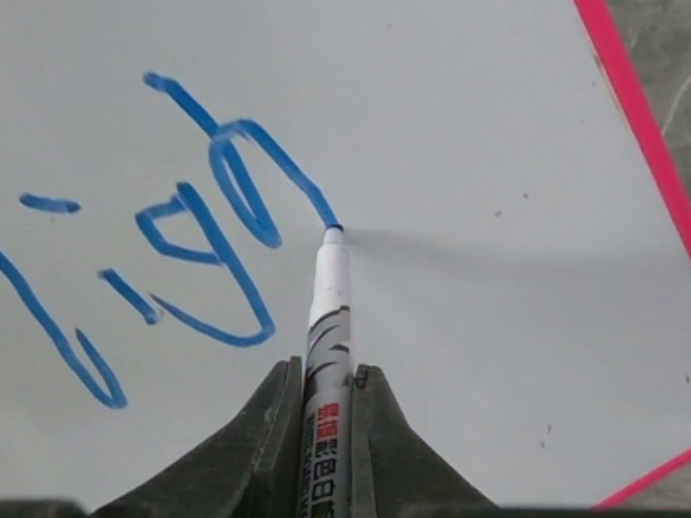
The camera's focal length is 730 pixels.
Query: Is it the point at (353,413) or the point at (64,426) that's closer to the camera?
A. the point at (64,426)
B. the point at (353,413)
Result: B
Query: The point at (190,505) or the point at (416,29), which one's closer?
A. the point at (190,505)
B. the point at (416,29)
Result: A
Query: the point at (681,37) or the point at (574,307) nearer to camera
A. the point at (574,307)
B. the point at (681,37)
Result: A
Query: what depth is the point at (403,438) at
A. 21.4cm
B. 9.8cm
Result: B
